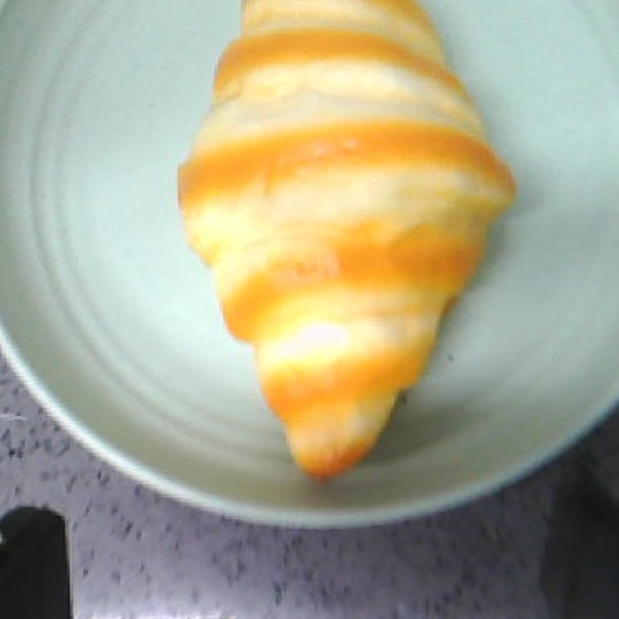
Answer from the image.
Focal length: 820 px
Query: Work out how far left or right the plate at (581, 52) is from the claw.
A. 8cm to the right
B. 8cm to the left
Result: A. 8cm to the right
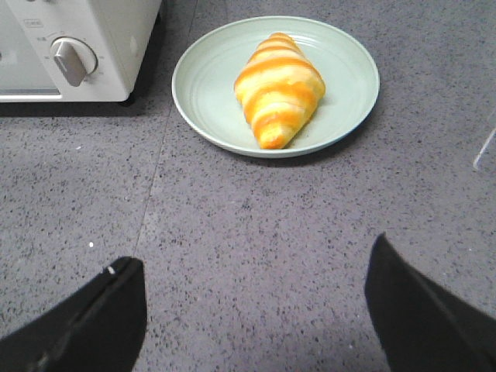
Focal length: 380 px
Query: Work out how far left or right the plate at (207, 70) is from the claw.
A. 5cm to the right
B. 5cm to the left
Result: B. 5cm to the left
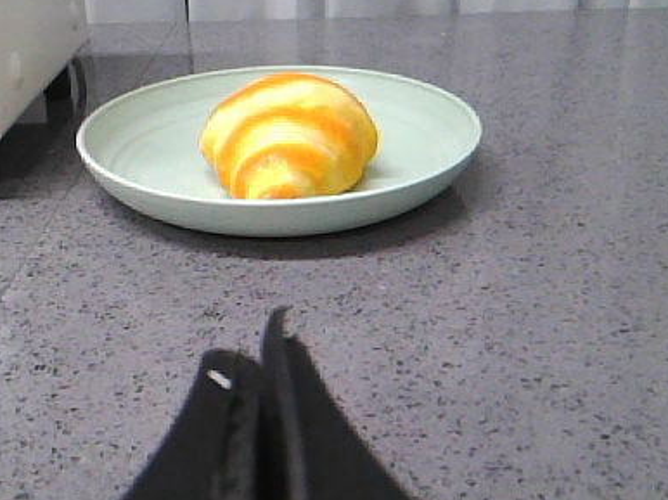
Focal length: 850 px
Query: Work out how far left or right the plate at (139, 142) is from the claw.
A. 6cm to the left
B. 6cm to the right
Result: A. 6cm to the left
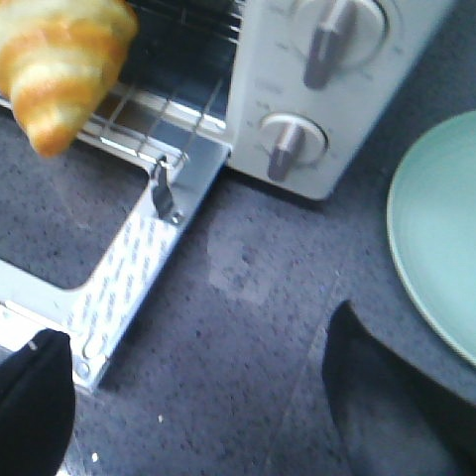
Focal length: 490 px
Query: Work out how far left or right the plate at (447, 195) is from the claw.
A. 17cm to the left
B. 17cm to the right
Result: B. 17cm to the right
